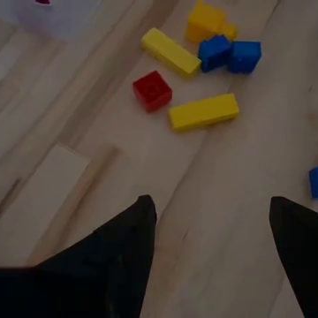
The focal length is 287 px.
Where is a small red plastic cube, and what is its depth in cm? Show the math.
Position in the image: (151, 90)
Opposite edges: (144, 77), (162, 106)
Span in pixels = sqrt((162 - 144)^2 + (106 - 77)^2) = 34 px
True span ≈ 3.6 cm
Distance = focal length * true span / span in pixels = 287 * 3.6 / 34 = 30.4 cm
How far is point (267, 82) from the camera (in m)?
0.347
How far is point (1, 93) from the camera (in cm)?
31.2
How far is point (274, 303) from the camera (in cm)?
27.9
